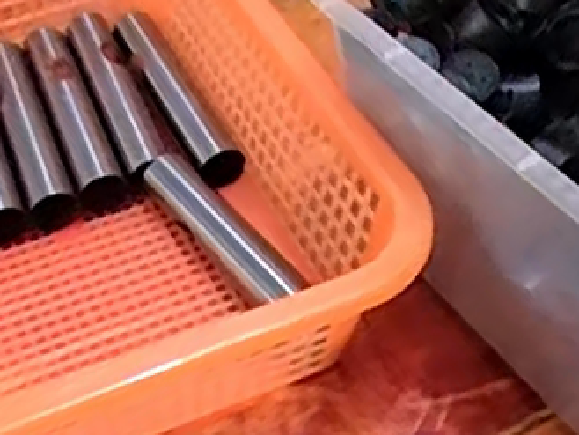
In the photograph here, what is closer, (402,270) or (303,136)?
(402,270)

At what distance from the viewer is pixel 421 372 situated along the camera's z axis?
0.467 metres

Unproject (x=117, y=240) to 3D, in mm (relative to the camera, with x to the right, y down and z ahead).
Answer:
(-87, 11, 513)

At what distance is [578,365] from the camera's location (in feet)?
1.339

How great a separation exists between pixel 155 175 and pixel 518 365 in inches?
7.90

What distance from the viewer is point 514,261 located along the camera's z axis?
0.415 meters

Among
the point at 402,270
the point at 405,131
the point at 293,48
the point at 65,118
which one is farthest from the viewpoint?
the point at 65,118

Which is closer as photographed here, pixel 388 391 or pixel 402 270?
pixel 402 270

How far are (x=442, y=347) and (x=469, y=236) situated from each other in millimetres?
62

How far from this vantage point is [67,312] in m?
0.491

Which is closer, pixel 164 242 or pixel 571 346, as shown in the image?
pixel 571 346

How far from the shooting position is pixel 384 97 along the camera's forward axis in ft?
1.421

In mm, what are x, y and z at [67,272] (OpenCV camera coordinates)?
(-109, 27, 503)

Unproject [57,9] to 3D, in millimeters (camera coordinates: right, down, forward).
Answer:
(-141, -126, 621)

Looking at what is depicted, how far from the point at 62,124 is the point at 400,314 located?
0.207 metres

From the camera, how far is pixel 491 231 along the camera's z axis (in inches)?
16.49

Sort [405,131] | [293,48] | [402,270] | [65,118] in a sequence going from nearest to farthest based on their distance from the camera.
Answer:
1. [402,270]
2. [405,131]
3. [293,48]
4. [65,118]

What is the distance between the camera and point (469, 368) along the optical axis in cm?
47.0

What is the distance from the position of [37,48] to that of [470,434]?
32.7 cm

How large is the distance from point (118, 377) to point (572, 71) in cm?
23.2

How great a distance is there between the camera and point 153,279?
50.5 centimetres

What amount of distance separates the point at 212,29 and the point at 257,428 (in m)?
0.221

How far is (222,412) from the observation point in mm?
449
